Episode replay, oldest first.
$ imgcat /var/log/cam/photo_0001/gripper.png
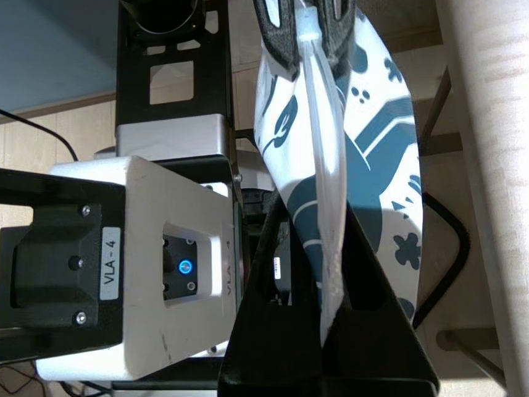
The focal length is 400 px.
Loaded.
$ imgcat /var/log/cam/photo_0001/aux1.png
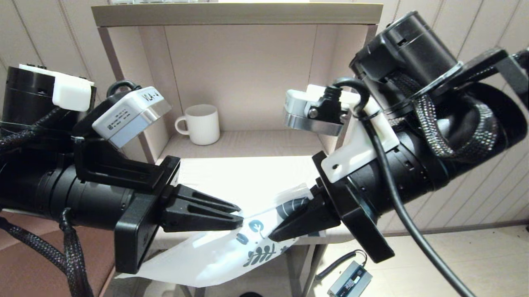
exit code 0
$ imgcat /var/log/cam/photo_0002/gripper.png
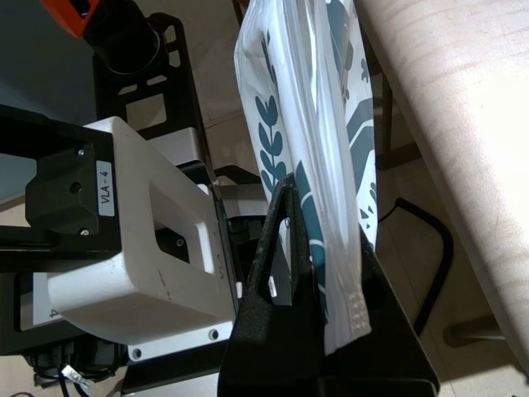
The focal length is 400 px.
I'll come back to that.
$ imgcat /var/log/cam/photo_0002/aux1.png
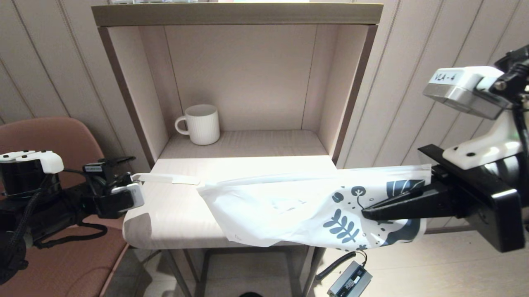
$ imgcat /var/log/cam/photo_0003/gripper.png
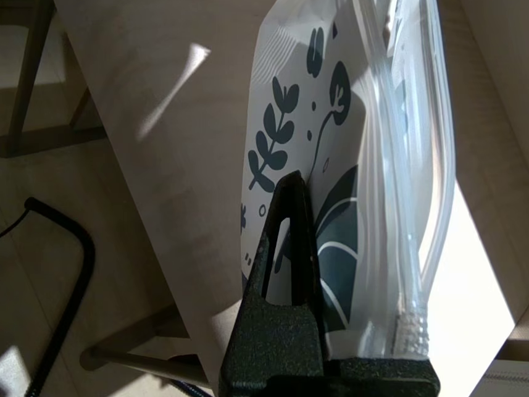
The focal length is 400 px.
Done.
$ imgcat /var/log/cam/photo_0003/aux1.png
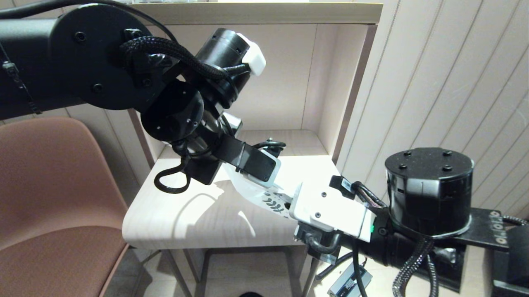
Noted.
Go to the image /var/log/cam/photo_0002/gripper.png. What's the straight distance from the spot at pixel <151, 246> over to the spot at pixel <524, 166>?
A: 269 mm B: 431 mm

A

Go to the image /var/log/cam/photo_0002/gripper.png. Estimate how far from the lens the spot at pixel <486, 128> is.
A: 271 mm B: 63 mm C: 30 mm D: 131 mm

A

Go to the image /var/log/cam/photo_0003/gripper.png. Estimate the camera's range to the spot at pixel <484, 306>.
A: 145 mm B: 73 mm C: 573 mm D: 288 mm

D

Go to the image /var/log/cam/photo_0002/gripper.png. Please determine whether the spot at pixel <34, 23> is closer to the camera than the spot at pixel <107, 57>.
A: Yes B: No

B

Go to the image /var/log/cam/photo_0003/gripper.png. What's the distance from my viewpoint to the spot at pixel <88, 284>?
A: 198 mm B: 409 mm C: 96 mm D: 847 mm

D

